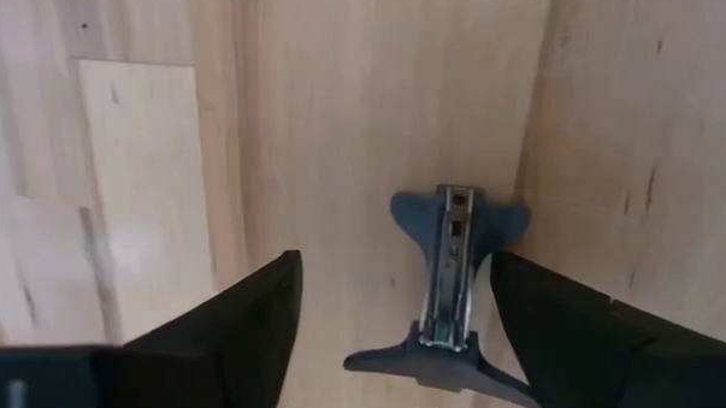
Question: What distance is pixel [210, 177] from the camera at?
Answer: around 4.9 inches

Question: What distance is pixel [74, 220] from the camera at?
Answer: around 5.7 inches

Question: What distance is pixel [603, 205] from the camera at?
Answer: around 3.8 inches

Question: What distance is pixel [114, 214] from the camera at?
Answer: around 5.5 inches

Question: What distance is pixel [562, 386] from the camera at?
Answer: around 3.0 inches

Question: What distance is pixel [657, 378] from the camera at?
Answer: around 2.1 inches

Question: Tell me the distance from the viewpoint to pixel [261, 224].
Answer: around 4.9 inches

